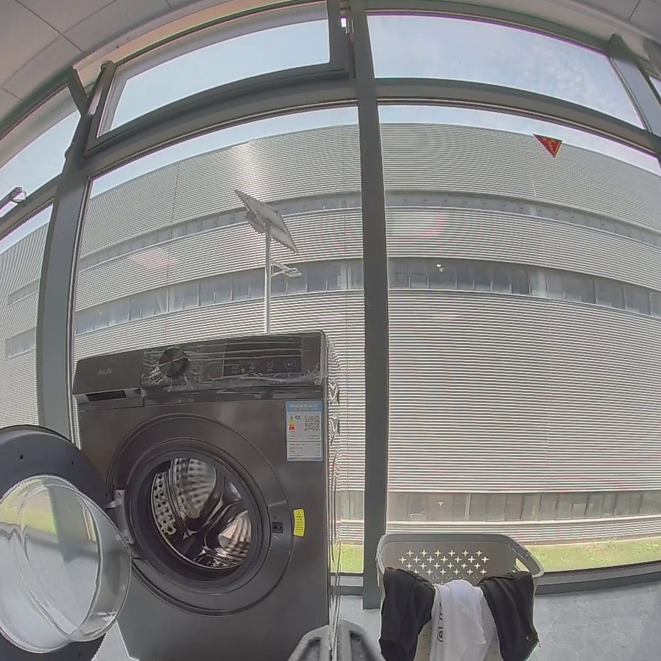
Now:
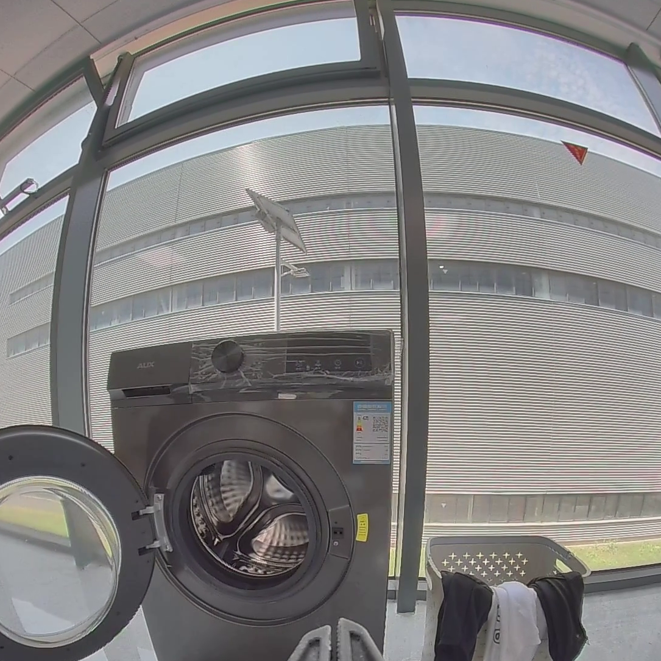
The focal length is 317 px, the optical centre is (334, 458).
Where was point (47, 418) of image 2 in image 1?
[36, 419]
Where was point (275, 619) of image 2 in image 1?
[226, 610]
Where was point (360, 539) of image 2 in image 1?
[298, 534]
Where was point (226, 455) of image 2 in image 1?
[175, 453]
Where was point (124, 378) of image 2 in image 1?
[87, 384]
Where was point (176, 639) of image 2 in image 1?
[146, 629]
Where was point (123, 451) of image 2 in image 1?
[89, 451]
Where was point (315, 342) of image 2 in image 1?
[250, 346]
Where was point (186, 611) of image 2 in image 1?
[147, 600]
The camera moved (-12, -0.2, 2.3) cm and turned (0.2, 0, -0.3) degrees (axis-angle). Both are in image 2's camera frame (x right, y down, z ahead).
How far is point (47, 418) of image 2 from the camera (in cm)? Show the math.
In image 1: (36, 419)
Lens distortion: too large to triangulate
Estimated depth ≈ 131.2 cm
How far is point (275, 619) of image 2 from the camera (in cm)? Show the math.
In image 1: (226, 610)
Lens distortion: too large to triangulate
Estimated depth ≈ 64.1 cm
